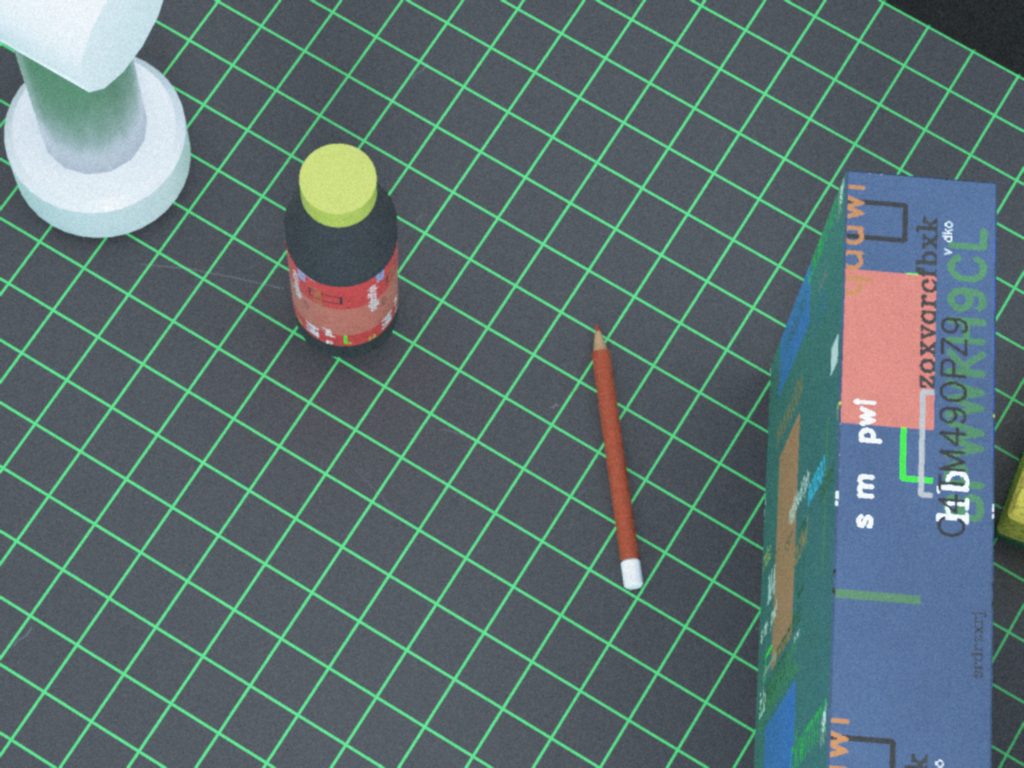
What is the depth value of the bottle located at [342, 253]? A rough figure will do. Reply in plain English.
It's 1004mm away.
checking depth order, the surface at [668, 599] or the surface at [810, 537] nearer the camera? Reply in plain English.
The surface at [810, 537], I think.
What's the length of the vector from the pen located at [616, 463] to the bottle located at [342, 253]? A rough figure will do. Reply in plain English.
Somewhere around 162mm.
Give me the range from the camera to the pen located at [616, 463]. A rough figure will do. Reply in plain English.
1084mm, roughly.
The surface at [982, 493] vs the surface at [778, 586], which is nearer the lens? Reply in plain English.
Should be the surface at [982, 493].
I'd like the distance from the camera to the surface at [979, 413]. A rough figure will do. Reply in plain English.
887mm.
